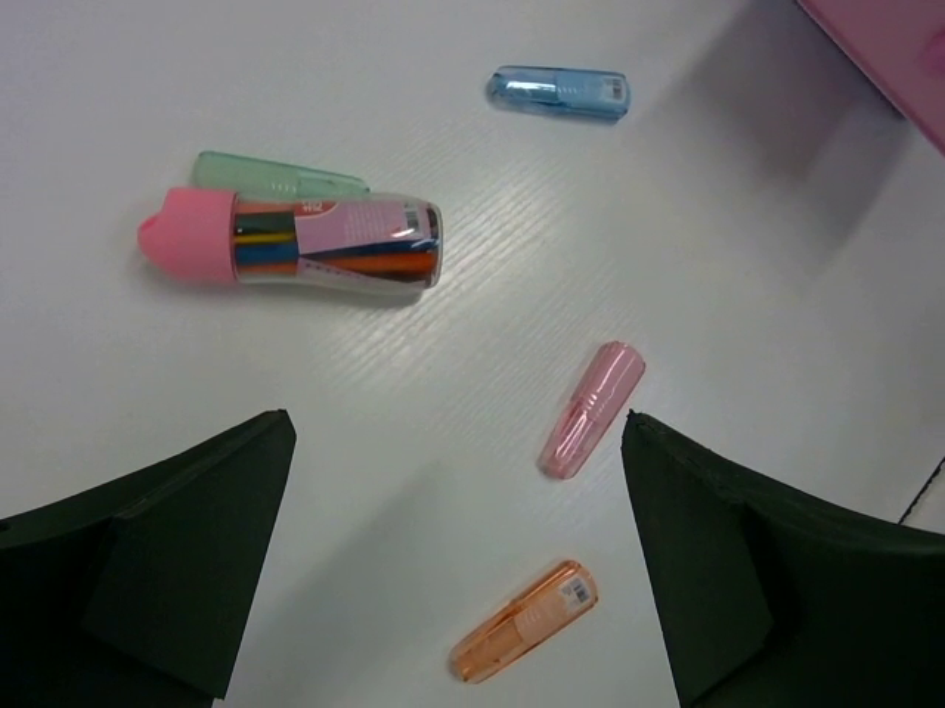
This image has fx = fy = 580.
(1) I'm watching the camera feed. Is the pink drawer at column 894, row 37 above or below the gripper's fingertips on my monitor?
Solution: above
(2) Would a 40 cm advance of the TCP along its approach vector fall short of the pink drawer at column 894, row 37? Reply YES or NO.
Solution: NO
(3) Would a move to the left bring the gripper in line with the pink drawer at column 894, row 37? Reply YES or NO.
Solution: NO
